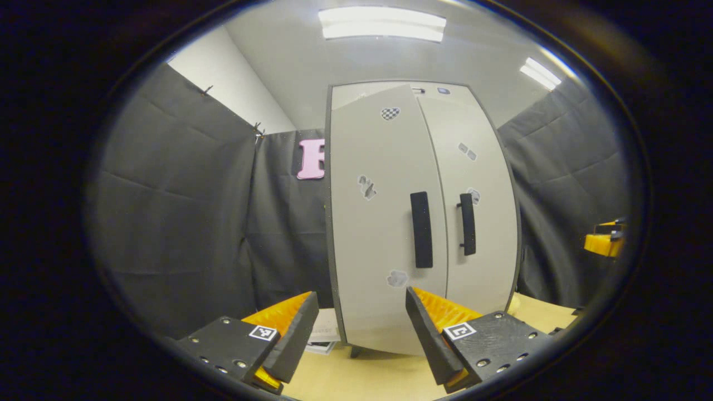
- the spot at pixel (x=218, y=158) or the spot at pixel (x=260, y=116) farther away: The spot at pixel (x=260, y=116)
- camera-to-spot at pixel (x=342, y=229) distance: 0.42 metres
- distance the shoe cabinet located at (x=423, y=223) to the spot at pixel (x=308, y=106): 2.83 metres
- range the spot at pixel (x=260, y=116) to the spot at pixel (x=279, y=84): 0.69 metres
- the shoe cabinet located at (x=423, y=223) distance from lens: 0.31 metres
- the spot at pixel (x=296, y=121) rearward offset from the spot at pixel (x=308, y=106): 0.38 metres
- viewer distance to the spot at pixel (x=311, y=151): 1.16 metres
